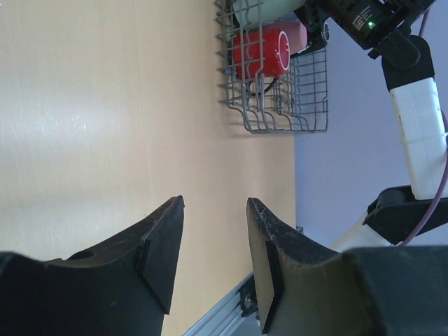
Horizontally, the red cup at pixel (266, 52) is offset from the gripper to the right.
Only counting the approach direction, the red cup at pixel (266, 52) is forward of the fingertip plane by 393 mm.
